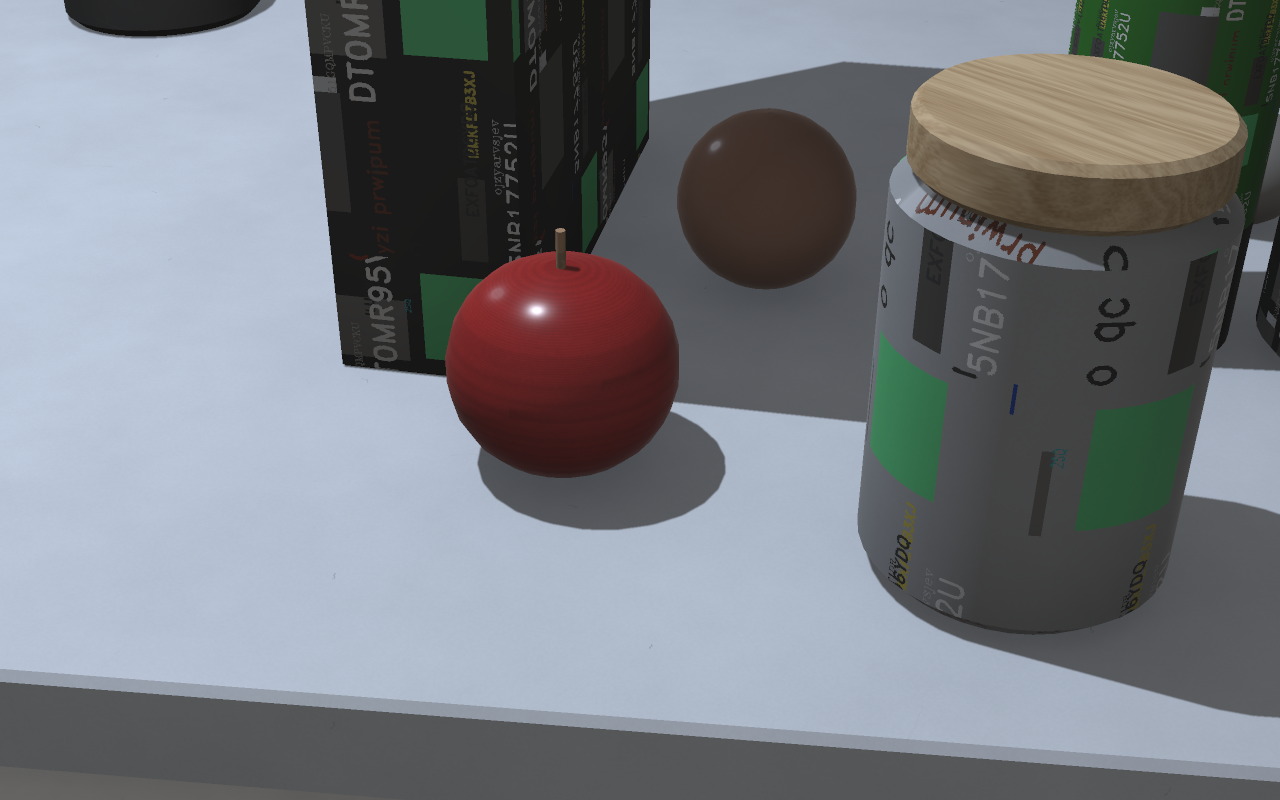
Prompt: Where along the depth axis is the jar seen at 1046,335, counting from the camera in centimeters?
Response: 31.6 centimeters

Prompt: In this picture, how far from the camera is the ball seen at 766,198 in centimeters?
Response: 47.2 centimeters

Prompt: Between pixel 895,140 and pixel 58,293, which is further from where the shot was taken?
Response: pixel 895,140

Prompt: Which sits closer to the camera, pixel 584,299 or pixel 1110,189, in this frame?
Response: pixel 1110,189

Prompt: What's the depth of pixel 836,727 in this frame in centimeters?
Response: 33.6 centimeters

